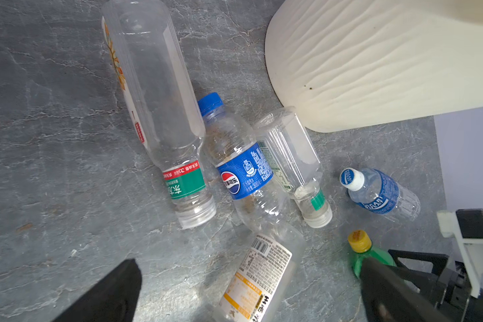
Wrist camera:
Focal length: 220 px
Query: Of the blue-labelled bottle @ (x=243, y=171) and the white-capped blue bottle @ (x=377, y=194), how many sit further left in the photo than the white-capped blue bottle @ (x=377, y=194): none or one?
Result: One
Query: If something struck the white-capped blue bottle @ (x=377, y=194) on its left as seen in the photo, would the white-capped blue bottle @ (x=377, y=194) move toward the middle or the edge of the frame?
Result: The edge
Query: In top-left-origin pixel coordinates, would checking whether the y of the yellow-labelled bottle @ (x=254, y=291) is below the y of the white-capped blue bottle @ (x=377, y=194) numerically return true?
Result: No
